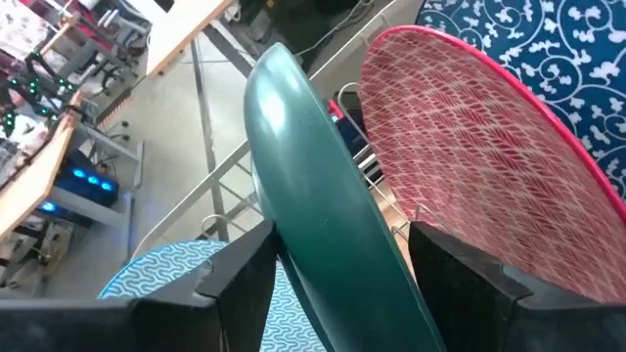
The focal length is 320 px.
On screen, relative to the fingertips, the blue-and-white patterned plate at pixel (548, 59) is higher.
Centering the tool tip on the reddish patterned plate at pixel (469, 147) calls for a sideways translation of 2.9 in right.
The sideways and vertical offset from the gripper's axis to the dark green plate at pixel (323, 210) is 0.3 in left and 0.7 in up.
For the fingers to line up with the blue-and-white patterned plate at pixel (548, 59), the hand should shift 4.4 in right.
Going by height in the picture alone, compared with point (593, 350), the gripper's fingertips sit higher.
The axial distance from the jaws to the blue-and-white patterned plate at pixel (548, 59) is 3.2 in.
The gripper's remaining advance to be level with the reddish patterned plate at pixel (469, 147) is 2.8 in.
